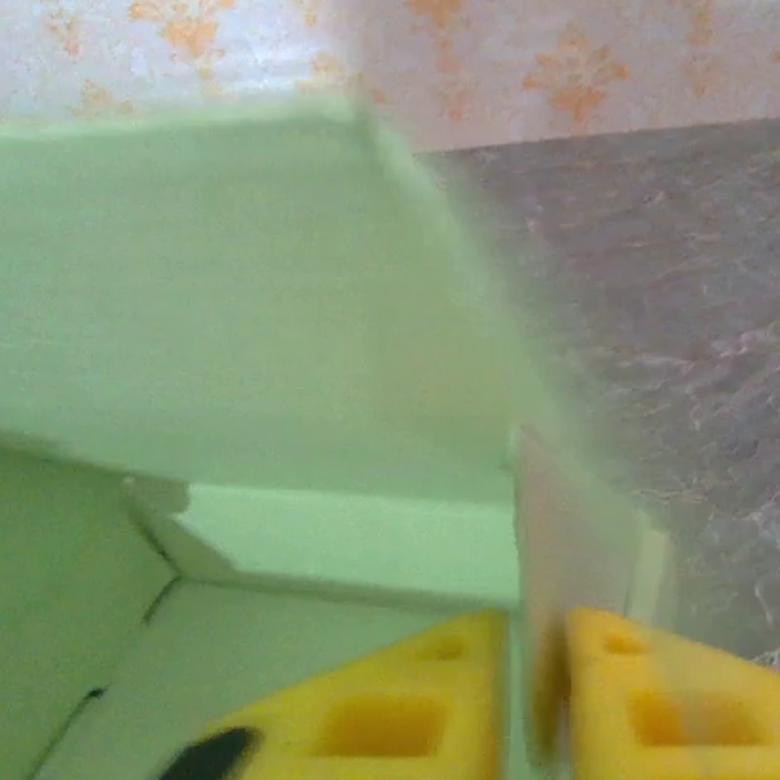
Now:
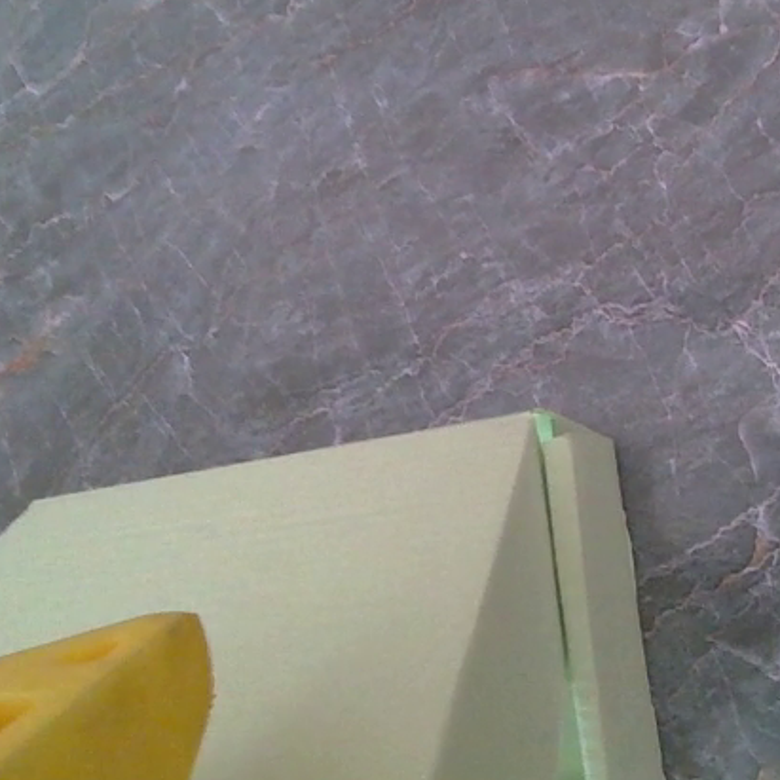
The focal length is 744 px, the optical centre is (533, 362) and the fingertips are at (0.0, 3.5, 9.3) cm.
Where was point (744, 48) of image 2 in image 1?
[759, 360]
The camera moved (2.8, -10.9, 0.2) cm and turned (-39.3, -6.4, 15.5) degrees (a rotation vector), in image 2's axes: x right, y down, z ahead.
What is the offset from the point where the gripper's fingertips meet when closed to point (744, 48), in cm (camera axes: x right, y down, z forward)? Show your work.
Same point in image 1: (759, 360)
Lens distortion: small
Without the rotation = (759, 360) rotated by (39.3, 6.4, -15.5) degrees = (851, -376)
Parallax in y = -376 - 48 = -424 px
Pixels from centre = -376 - 362 = -738 px
Depth = (focal length * move down - pixels from centre * move ahead) / parallax = (744 * (-10.9) - (-738) * 0.2) / (-424) = (-8109.6 - (-147.6)) / (-424) = -7962 / (-424) = 18.8 cm
Right of the camera = (x - centre x) * depth / focal length = (744 - 533) * 18.8 / 744 = 5.3 cm
Down from the camera = (y - centre y) * depth / focal length = (48 - 362) * 18.8 / 744 = -7.9 cm
Offset = (right, down, depth) - fingertips = (5.3, -7.9, 18.8) - (0.0, 3.5, 9.3) = (5.3, -11.4, 9.5) cm
Between the fingers? no
